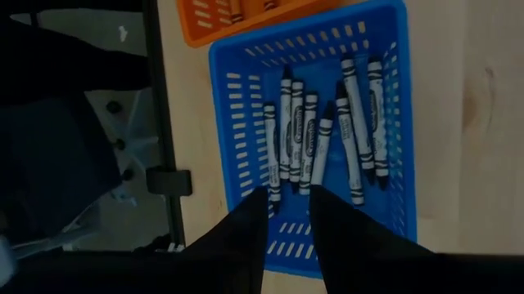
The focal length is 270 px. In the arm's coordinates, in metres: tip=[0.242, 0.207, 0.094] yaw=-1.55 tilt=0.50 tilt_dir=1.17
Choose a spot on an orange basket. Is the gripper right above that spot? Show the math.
Orange basket: at (208, 25)
Spot straight below the gripper: (339, 152)
Error right in the picture ≈ -0.089 m
Error up in the picture ≈ 0.092 m
Picture right, in the arm's axes = (cos(yaw), sin(yaw)) = (cos(-1.55), sin(-1.55)) = (0.021, -1.000)
Picture up, in the arm's axes = (-sin(yaw), cos(yaw)) = (1.000, 0.021)
Move = error right * picture right + error up * picture up = -0.089 * (0.021, -1.000) + 0.092 * (1.000, 0.021) = (0.090, 0.091) m
Target = tip + move = (0.242, 0.207) + (0.090, 0.091) = (0.332, 0.298) m
Length of the move = sqrt(0.090^2 + 0.091^2) = 0.128 m
Lined up (within 0.02 m)? 0.128 >= 0.02, so no
